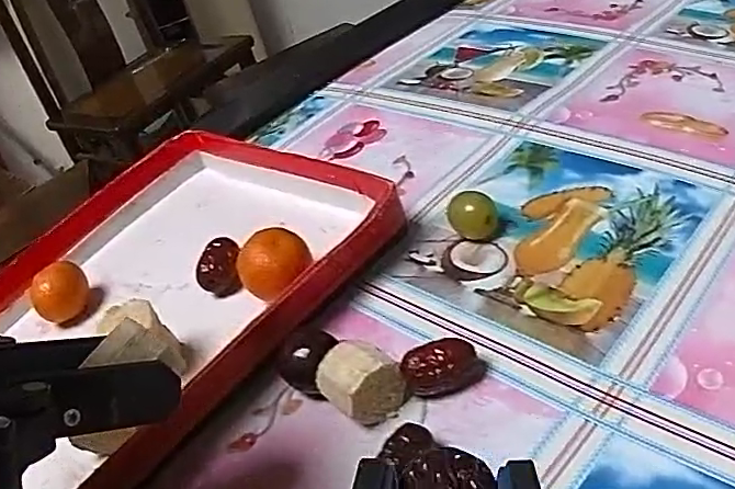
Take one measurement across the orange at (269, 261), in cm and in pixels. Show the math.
True size ≈ 3.4 cm
Edge pixels: (244, 286), (296, 235)
Size in the image = √((296 − 244)² + (286 − 235)²) = 73 px
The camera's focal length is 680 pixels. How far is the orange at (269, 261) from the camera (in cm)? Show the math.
Distance from the camera = focal length × true size / size in the image = 680 × 3.4 / 73 = 31.7 cm
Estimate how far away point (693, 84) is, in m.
0.406
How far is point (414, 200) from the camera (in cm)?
37.1
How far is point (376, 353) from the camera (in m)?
0.259
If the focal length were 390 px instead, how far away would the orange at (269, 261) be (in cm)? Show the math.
Distance from the camera = focal length × true size / size in the image = 390 × 3.4 / 73 = 18.2 cm
